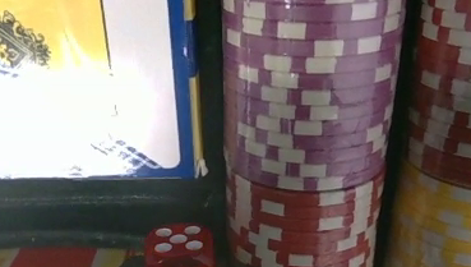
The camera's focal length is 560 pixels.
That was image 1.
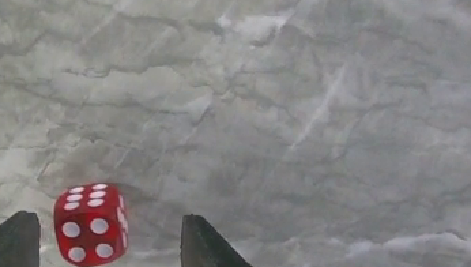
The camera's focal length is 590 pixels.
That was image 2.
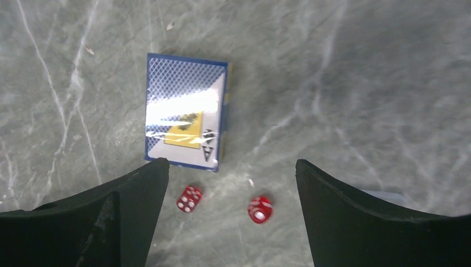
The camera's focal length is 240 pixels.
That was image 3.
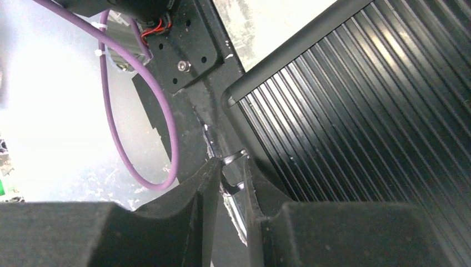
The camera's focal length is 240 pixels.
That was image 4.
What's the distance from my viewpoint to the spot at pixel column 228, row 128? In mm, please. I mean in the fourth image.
That's 231 millimeters.
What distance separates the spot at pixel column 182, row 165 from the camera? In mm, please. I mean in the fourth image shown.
Close to 256 millimeters.
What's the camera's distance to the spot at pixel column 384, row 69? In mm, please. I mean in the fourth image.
Depth: 116 millimeters.
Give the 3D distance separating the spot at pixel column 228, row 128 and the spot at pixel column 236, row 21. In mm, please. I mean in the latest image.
They're about 98 millimeters apart.
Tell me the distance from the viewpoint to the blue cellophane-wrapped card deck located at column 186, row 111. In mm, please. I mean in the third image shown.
I'd say 194 millimeters.
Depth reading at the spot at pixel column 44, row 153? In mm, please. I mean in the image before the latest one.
Close to 243 millimeters.
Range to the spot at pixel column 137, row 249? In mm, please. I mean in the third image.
Estimated at 107 millimeters.
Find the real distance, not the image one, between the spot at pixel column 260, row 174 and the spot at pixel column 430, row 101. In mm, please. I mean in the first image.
Somewhere around 41 millimeters.
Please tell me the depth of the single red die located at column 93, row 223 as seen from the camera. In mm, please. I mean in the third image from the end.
Somewhere near 149 millimeters.
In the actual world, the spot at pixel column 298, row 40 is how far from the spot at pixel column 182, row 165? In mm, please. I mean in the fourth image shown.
Close to 177 millimeters.
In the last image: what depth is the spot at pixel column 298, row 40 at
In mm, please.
132 millimeters.
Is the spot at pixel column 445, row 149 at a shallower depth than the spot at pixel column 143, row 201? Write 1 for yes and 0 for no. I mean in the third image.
0
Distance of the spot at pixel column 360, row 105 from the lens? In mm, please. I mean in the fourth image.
Depth: 122 millimeters.
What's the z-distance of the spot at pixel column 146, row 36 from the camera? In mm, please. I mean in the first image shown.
126 millimeters from the camera.
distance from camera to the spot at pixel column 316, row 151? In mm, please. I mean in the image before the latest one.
It's about 212 millimeters away.
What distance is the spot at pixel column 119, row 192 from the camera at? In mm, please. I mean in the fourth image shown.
Somewhere near 312 millimeters.
